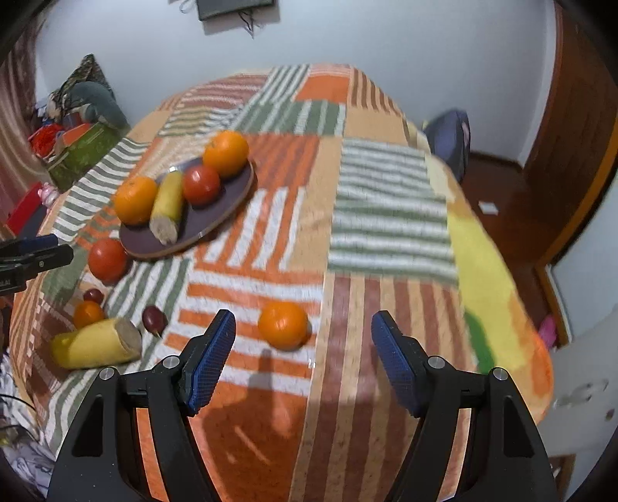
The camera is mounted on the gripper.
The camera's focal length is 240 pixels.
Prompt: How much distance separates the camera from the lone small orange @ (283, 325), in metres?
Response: Approx. 0.149 metres

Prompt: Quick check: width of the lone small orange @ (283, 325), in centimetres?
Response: Approx. 3.6 centimetres

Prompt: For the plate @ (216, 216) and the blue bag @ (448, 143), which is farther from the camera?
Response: The blue bag

